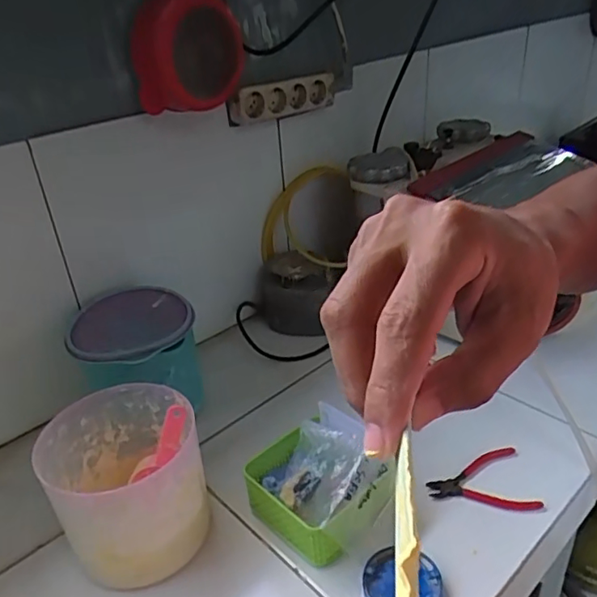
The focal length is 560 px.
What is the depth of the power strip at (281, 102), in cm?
89.8
